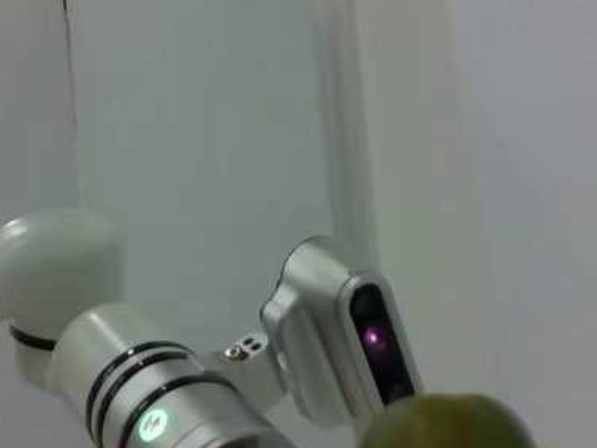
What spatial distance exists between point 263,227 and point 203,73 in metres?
0.242

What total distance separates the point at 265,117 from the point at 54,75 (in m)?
0.318

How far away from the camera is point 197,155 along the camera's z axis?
1.396 m

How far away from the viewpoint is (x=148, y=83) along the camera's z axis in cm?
140.8

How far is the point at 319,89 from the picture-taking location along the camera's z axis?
1423 millimetres

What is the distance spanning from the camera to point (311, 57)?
1.422 metres

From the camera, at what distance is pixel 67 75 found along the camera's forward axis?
4.645ft

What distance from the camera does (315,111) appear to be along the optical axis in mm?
1415

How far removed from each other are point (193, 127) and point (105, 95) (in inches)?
5.47

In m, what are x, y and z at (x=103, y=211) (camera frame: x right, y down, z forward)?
(-0.283, -0.019, 1.384)

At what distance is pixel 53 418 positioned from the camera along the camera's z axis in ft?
4.543

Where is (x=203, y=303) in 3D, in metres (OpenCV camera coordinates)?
(-0.138, 0.115, 1.379)

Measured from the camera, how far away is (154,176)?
139.2 centimetres

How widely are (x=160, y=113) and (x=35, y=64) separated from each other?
0.201m

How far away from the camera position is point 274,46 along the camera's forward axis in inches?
55.81

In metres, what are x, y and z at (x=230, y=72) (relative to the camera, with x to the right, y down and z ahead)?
(-0.100, -0.221, 1.410)

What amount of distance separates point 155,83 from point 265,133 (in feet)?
0.580

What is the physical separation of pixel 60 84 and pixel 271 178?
0.342 meters
